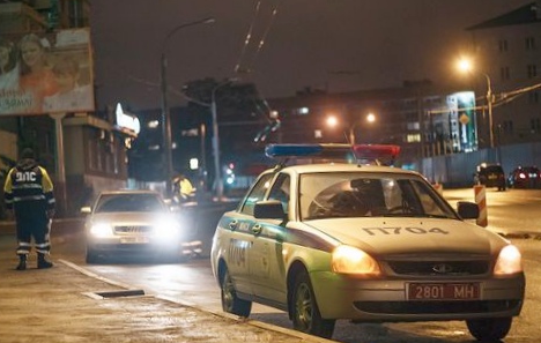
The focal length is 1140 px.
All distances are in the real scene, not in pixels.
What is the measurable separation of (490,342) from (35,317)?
4.29 metres

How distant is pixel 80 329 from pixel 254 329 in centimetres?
154

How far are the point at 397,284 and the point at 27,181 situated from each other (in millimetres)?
10213

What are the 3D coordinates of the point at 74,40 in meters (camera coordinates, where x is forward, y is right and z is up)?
(43.06, -7.40, 4.94)

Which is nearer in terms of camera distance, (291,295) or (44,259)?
(291,295)

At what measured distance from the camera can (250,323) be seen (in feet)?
32.3

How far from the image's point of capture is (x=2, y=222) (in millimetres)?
37854

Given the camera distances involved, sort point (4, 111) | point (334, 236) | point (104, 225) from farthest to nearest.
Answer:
point (4, 111)
point (104, 225)
point (334, 236)

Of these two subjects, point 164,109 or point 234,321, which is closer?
point 234,321

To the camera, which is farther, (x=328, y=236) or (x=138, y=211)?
(x=138, y=211)

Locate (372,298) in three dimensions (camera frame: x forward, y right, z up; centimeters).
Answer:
(895, 80, -99)

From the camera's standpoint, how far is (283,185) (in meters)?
11.0

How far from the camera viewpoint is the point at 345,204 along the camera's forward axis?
1035 centimetres

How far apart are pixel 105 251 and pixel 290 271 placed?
12.1m

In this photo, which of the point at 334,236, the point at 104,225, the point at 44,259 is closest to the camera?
the point at 334,236

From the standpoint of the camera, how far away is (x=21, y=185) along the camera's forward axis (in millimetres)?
17946

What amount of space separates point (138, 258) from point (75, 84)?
21288 millimetres

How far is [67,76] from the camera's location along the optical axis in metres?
43.5

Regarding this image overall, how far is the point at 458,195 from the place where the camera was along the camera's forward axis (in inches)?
2189

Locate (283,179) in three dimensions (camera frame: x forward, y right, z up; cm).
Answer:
(1109, 13, -8)

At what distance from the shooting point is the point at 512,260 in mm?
9294

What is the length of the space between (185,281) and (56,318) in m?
6.20

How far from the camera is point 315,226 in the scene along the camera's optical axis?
31.9 feet
